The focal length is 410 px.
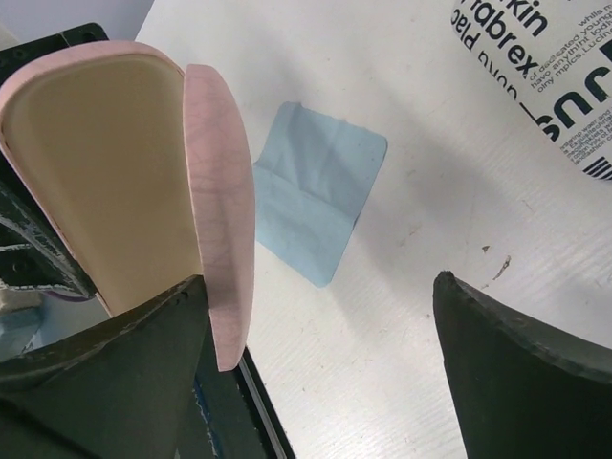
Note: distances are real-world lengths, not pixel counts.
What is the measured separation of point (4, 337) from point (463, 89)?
0.872 meters

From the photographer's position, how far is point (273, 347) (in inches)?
14.87

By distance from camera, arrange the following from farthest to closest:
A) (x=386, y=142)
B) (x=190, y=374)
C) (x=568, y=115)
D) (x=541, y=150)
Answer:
(x=386, y=142)
(x=541, y=150)
(x=568, y=115)
(x=190, y=374)

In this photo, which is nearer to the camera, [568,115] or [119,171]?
[119,171]

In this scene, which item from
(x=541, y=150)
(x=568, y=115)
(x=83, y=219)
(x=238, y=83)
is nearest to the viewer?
(x=83, y=219)

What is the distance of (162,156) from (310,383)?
0.848 ft

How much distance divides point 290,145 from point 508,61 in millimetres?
208

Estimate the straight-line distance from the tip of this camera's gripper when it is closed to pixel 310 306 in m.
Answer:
0.210

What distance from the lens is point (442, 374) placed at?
270mm

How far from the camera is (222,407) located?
420 mm

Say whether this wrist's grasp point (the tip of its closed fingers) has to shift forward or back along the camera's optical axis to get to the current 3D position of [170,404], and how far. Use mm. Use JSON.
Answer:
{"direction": "back", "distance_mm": 40}

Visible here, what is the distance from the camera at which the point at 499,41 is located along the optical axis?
234 millimetres

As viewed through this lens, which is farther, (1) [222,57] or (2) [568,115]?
(1) [222,57]

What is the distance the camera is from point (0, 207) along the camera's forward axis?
0.182m

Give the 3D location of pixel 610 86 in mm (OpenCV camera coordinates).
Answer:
(148, -69, 192)

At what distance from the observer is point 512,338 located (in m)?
0.084

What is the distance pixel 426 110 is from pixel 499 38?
7.3cm

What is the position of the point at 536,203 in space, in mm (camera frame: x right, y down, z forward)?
(140, -16, 242)

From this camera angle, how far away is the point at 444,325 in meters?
0.132

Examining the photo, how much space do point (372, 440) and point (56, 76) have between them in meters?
0.294

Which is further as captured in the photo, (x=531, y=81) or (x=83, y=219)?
(x=531, y=81)

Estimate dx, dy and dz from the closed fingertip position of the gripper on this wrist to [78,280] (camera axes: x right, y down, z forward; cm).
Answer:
(-10.2, 0.3, 2.9)

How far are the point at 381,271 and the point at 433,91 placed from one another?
0.138 metres

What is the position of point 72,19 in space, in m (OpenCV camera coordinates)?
(-0.356, -0.320, 0.644)

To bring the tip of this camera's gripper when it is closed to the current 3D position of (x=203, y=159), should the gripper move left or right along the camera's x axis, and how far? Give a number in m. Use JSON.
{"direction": "left", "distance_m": 0.035}

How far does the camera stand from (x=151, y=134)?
140 mm

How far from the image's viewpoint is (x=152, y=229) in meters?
0.160
